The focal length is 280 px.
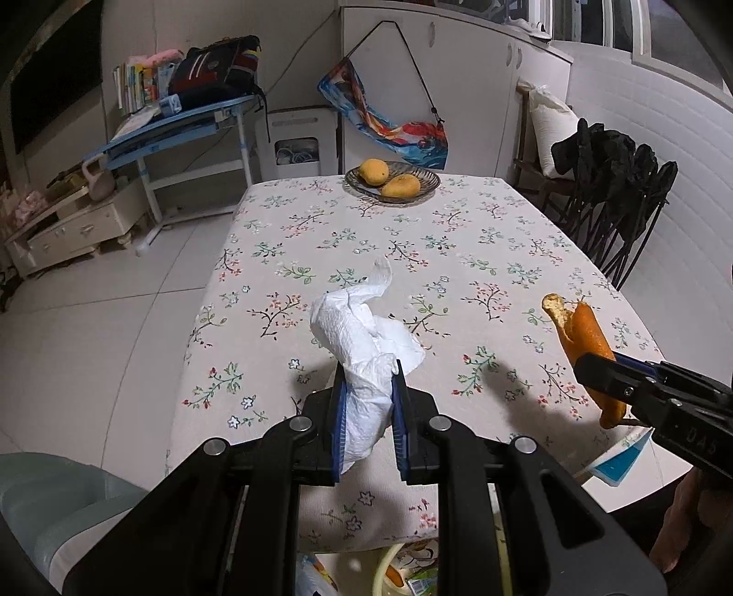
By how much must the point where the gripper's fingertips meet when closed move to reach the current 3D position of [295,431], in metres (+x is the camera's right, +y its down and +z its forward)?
(-0.020, 0.004, -0.056)

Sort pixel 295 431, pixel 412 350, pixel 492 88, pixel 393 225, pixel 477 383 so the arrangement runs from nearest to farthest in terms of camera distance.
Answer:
1. pixel 295 431
2. pixel 412 350
3. pixel 477 383
4. pixel 393 225
5. pixel 492 88

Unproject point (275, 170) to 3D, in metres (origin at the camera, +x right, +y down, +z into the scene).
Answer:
(-0.405, -0.581, 1.150)

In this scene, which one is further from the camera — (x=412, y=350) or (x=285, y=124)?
(x=285, y=124)

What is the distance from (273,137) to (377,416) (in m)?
1.248

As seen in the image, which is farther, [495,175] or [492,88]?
[495,175]

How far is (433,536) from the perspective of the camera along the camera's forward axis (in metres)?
0.123

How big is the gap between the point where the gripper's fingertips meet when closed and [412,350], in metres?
0.026

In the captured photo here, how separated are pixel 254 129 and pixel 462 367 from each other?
49.39 inches

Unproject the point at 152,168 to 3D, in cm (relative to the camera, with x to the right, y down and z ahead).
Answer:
(-113.6, -69.5, 107.7)

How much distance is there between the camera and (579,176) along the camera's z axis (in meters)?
0.778

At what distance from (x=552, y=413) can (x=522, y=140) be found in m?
1.452

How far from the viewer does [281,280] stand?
27.2cm

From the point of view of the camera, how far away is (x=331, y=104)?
1.039 meters

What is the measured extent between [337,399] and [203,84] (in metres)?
1.094

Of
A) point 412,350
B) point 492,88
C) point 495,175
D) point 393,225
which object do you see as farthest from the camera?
point 495,175

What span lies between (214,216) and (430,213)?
51.17 inches

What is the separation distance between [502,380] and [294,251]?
247mm

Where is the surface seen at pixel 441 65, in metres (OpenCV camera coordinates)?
(0.331, -0.993, 0.870)

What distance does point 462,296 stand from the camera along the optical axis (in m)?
0.262

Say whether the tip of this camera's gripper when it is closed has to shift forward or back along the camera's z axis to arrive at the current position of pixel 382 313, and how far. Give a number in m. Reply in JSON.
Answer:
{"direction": "forward", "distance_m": 0.114}

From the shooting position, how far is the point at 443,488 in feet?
0.192

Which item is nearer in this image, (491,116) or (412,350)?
(412,350)

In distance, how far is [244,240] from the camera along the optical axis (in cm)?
32.0

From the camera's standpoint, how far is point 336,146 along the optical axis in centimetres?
111.3

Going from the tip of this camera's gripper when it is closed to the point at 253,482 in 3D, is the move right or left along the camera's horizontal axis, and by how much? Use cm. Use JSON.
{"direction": "left", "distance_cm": 2.7}

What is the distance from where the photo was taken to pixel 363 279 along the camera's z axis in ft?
0.905
